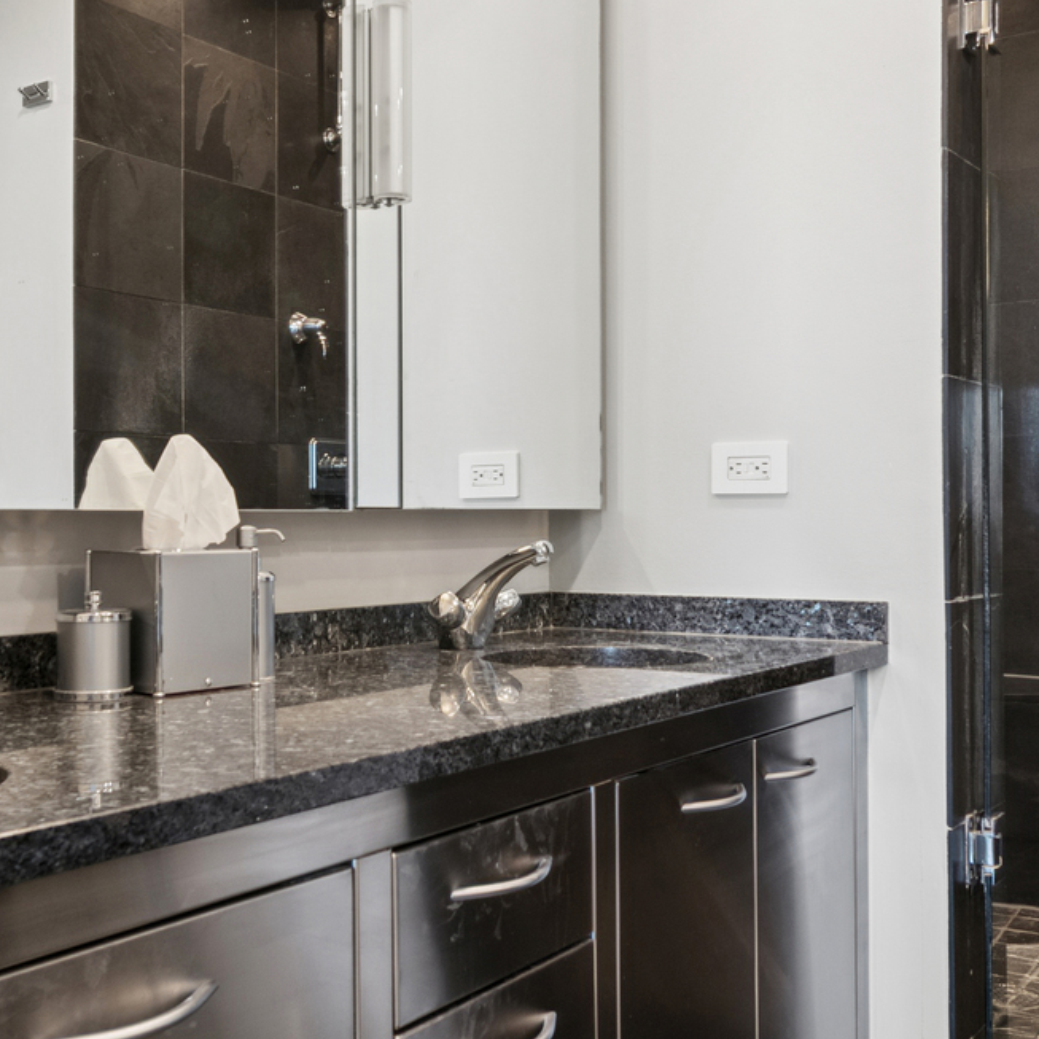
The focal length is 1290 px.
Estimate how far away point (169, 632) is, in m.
1.308
